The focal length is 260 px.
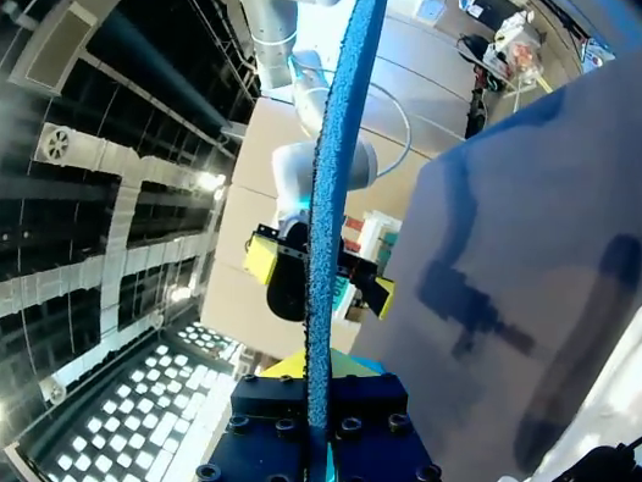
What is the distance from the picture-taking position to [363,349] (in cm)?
79.5

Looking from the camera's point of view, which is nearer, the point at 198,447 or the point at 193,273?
the point at 198,447

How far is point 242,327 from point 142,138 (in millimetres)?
4912

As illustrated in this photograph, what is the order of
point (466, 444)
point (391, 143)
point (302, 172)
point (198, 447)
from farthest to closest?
point (198, 447)
point (391, 143)
point (302, 172)
point (466, 444)

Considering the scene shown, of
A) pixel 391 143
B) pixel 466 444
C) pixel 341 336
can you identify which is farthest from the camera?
pixel 341 336

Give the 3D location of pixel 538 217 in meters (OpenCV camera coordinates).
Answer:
(0.312, -0.037, 0.272)

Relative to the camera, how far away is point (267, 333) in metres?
2.520

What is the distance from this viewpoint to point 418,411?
366mm

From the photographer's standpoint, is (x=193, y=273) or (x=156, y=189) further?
(x=193, y=273)

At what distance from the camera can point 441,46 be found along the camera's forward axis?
72.18 inches

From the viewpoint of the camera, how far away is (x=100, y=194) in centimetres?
386.4

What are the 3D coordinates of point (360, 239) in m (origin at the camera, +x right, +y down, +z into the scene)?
(0.285, -0.009, 1.848)

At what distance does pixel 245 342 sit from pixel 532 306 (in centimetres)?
272.8

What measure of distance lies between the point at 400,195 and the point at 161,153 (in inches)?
228.81

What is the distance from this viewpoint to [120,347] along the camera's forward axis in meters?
5.089

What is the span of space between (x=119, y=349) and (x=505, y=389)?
318.32 inches

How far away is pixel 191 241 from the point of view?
7.069 metres

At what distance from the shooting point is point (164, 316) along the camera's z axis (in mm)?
6808

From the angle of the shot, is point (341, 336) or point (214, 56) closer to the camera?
point (341, 336)

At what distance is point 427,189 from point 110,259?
608.4 cm

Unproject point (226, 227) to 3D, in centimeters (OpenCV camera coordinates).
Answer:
(-87.1, -12.8, 227.0)

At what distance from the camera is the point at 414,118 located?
76.24 inches

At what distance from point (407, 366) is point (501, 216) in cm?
35.9
